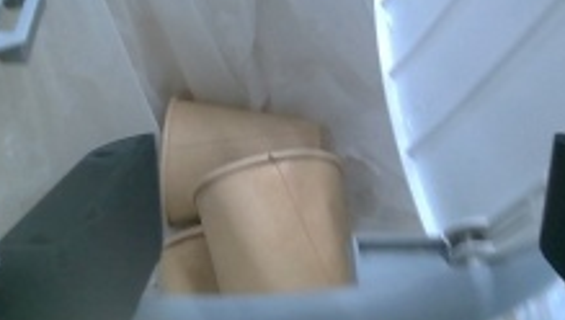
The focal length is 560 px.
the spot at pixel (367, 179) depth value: 303 millimeters
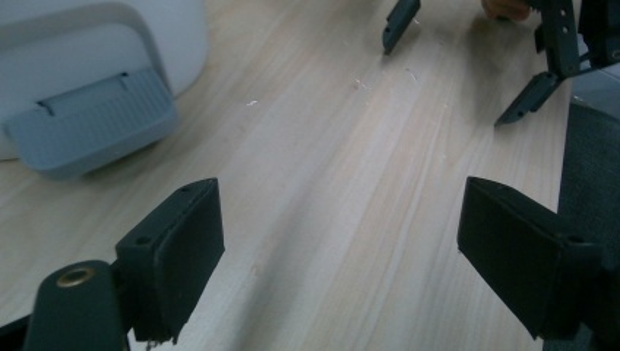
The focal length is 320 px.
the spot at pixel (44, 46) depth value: 128 millimeters
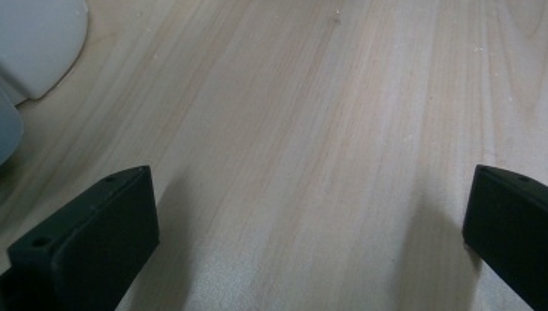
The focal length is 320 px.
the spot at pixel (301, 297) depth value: 88 millimeters
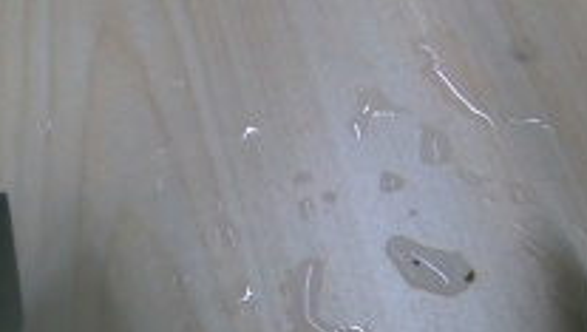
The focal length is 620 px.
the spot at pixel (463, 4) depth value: 129 millimeters
